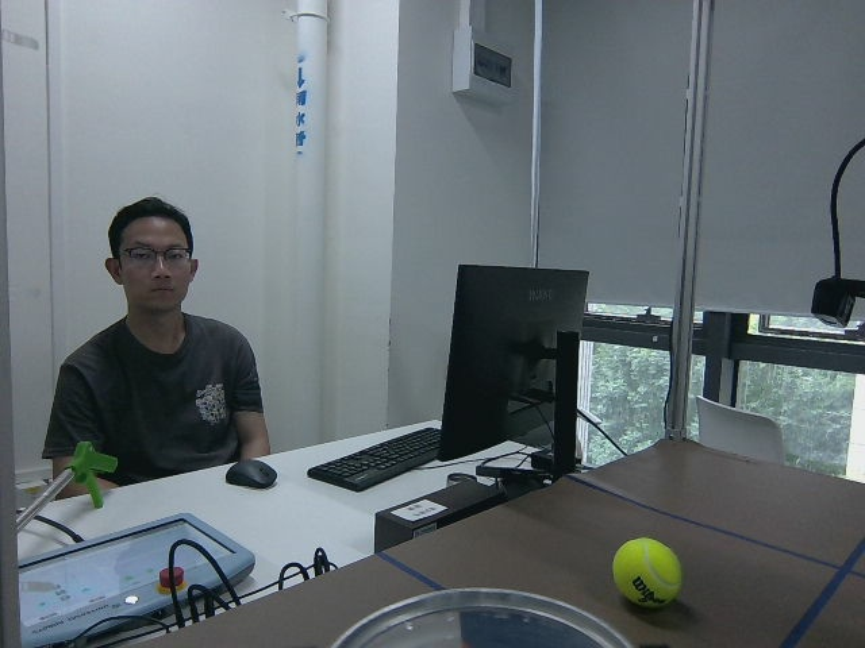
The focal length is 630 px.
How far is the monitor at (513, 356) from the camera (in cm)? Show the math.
True size ≈ 31.7 cm
Edges: (508, 438), (519, 267)
Size in the image = √((519 - 508)² + (438 - 267)²) = 171 px
Distance from the camera = focal length · true size / size in the image = 630 · 31.7 / 171 = 116.8 cm
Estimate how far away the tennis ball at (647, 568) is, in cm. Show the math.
True size ≈ 6.6 cm
Edges: (647, 537), (647, 606)
Size in the image = 606 - 537 = 69 px
Distance from the camera = focal length · true size / size in the image = 630 · 6.6 / 69 = 60.3 cm
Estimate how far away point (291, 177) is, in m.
2.81
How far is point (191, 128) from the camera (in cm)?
248.7
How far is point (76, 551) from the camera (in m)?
0.87
